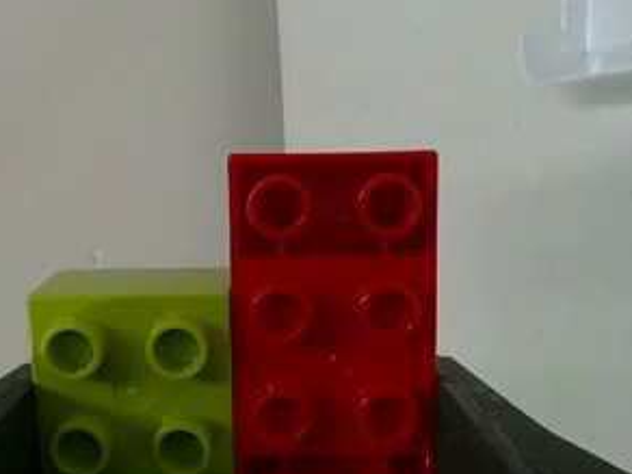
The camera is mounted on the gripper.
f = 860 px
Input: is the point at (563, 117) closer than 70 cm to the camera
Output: Yes.
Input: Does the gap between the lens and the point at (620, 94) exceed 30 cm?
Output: Yes.
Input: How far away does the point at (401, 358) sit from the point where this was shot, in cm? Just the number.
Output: 12.8
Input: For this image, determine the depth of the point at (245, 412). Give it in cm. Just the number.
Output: 12.8
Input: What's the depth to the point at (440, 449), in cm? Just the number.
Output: 12.9
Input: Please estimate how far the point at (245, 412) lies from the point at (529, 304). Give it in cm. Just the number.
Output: 34.3
